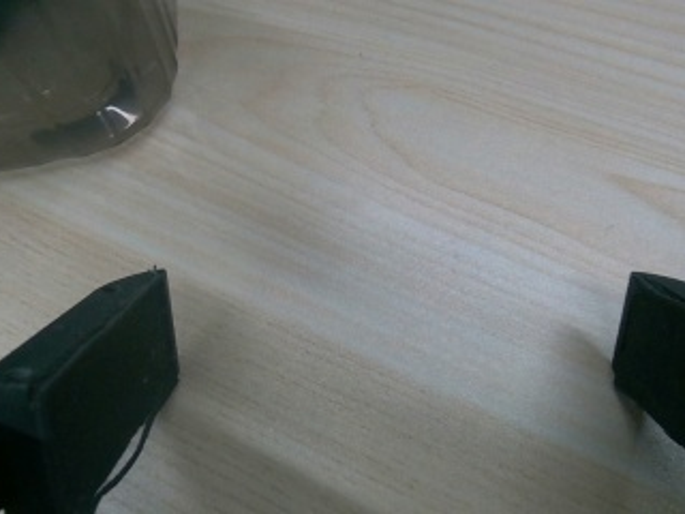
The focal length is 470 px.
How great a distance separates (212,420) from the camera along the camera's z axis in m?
0.093

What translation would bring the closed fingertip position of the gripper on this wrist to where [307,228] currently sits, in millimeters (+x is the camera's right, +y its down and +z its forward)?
(-20, -16, 1)

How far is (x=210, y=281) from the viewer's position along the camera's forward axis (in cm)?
10.7

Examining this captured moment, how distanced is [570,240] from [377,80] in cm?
7.0

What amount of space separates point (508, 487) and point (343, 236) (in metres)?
0.063

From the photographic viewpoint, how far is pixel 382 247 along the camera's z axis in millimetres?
111

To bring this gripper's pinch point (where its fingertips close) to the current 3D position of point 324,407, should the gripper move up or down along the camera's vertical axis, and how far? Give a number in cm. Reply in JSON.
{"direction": "down", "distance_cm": 2.2}

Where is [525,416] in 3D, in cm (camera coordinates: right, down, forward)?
(3.7, 3.2, 9.2)

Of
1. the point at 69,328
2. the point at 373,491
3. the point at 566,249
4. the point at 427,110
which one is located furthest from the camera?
the point at 427,110

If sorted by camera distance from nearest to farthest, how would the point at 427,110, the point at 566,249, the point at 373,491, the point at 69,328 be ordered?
the point at 69,328 → the point at 373,491 → the point at 566,249 → the point at 427,110

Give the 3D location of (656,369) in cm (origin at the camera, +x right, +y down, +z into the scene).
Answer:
(5.3, 1.9, 7.7)

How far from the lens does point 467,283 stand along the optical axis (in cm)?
10.6

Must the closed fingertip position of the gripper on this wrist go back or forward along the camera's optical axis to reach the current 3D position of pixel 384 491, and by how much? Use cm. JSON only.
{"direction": "back", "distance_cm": 2.6}

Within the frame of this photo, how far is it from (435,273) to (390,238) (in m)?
0.014

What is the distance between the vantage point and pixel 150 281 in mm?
77

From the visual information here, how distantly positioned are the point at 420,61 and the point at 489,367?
0.093m

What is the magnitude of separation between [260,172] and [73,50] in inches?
3.01

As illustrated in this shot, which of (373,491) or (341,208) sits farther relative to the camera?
(341,208)

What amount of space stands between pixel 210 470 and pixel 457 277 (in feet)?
0.215

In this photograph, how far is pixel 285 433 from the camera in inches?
3.61

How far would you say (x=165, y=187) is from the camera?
12.0cm

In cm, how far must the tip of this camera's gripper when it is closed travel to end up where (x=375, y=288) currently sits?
0.7

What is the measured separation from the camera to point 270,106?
132 millimetres

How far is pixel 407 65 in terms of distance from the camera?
139 mm

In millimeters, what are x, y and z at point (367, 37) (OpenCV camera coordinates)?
(8, -69, 145)

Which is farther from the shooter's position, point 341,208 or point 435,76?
point 435,76
